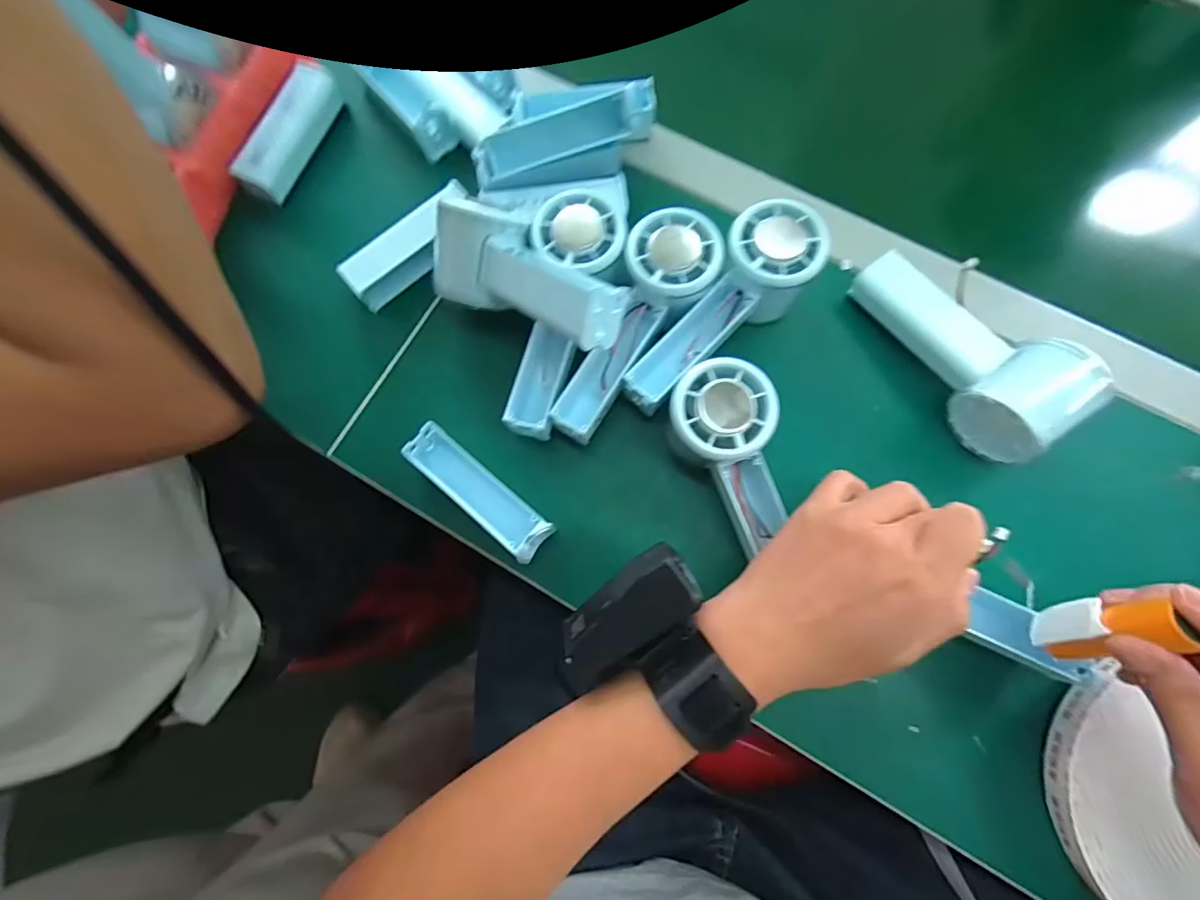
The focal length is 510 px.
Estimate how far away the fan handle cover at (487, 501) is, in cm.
31.8
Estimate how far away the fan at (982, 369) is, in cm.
31.7
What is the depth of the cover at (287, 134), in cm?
38.2
